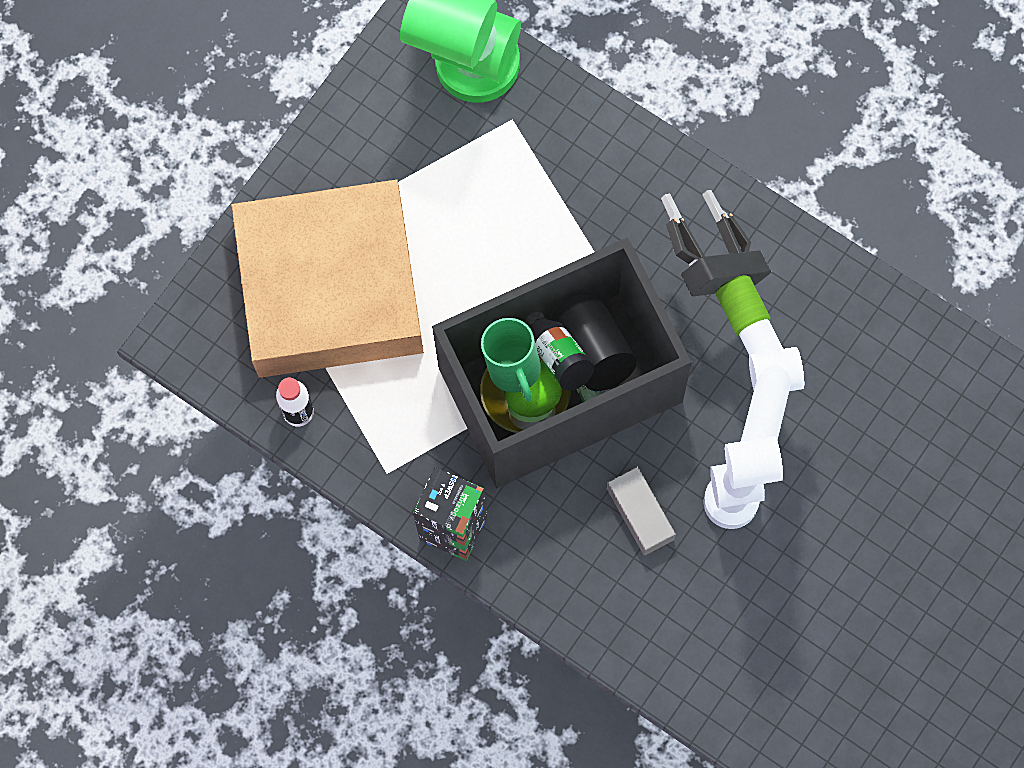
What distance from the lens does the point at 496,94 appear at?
3.664 metres

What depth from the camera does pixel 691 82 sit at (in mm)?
4636

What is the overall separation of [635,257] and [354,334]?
424 mm

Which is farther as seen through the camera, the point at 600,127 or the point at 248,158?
the point at 248,158

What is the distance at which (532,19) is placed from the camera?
467.3 centimetres

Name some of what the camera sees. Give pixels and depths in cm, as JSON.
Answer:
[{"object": "box", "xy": [450, 513], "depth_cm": 332.3}]

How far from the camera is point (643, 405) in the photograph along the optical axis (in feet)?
11.343

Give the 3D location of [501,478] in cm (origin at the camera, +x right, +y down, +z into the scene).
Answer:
(-1.5, 13.5, 347.8)

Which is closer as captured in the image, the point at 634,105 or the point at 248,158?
the point at 634,105

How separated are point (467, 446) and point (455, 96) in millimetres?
541

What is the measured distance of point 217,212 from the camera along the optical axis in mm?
4579

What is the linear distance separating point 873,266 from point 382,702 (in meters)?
1.290

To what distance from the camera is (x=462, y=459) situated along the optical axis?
139.31 inches

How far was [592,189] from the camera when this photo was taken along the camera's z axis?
3.643 metres

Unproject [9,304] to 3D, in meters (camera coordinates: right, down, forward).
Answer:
(-0.934, -0.148, 4.537)

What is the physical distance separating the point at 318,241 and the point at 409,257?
0.135 m

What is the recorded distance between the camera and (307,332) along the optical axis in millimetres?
3494

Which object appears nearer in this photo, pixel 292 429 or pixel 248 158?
pixel 292 429
